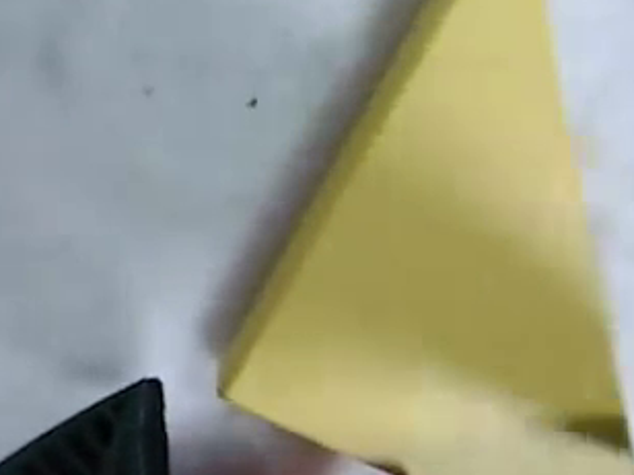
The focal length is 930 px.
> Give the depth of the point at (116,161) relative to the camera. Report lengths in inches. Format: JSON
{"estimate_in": 5}
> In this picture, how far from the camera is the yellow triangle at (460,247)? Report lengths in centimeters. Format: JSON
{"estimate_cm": 12}
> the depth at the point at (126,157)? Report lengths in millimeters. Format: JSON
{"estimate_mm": 117}
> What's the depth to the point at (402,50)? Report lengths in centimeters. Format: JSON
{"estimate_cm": 11}
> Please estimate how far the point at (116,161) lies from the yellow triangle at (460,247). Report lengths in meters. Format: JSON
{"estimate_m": 0.04}
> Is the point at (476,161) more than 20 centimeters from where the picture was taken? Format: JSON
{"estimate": false}
